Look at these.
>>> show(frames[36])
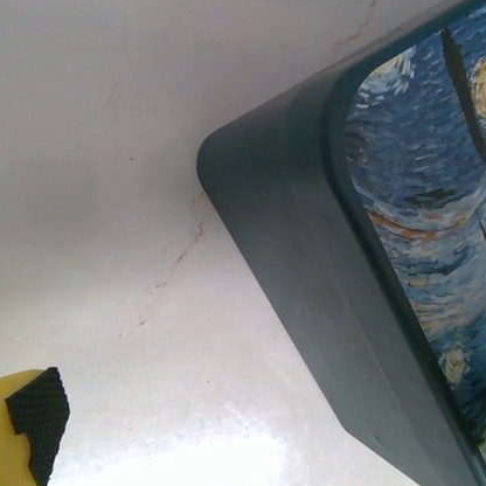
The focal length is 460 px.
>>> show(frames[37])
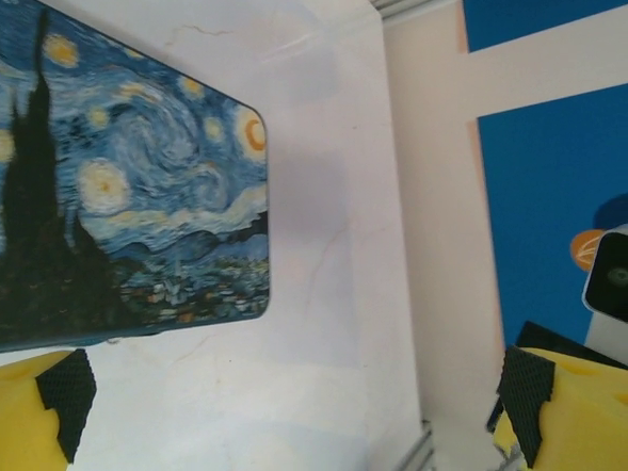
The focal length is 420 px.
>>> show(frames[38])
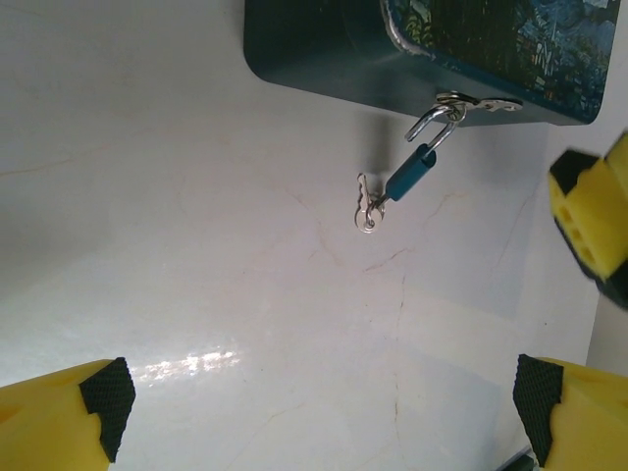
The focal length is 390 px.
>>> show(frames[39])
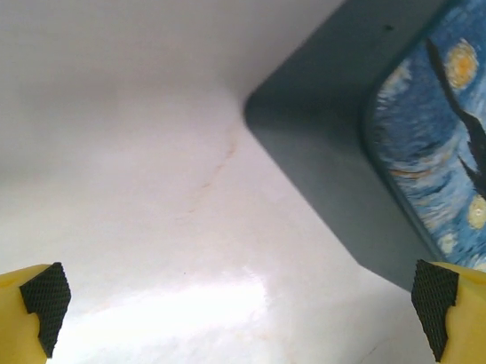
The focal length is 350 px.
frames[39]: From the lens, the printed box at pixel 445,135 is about 9.7 cm away.
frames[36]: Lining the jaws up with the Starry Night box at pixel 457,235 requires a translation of 3.2 cm right and 3.4 cm up.
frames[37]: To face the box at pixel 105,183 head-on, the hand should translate 7.7 cm left and 0.9 cm up.
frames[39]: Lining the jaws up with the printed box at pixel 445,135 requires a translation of 5.8 cm right and 3.4 cm up.
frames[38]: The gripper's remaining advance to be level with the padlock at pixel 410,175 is 11.4 cm.
